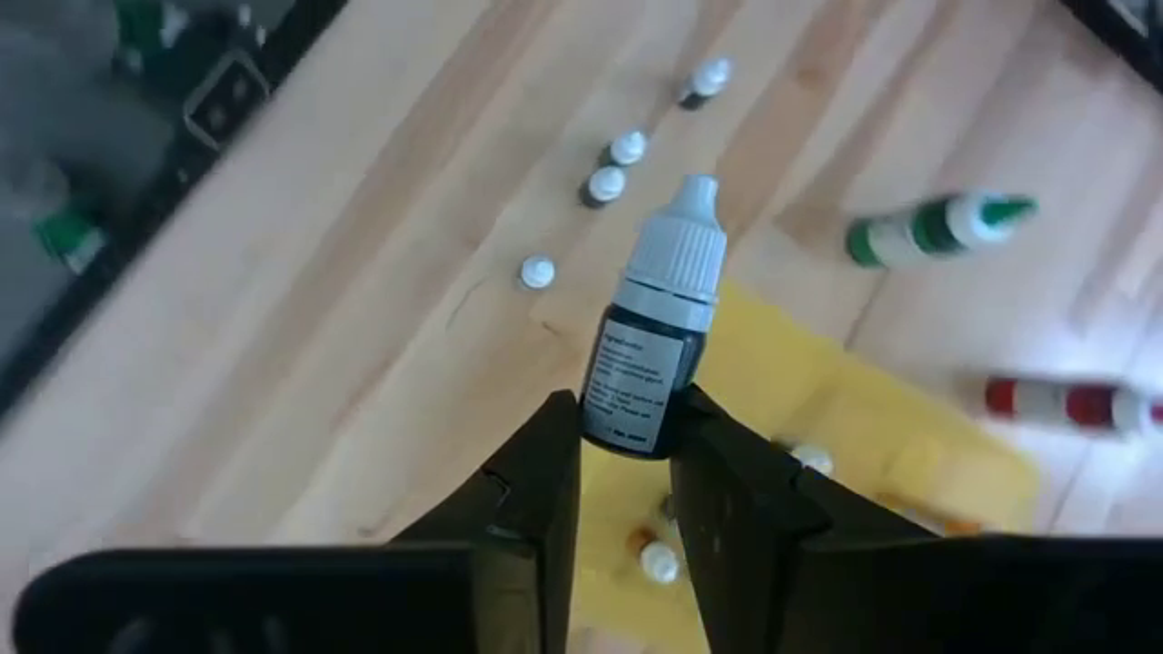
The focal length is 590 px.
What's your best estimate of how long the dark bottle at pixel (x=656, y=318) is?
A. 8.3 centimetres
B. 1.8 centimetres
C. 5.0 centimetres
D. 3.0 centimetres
C.
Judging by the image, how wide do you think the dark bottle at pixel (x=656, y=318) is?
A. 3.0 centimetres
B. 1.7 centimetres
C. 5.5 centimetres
B.
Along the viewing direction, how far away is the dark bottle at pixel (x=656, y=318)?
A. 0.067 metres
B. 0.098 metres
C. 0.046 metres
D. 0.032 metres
B.
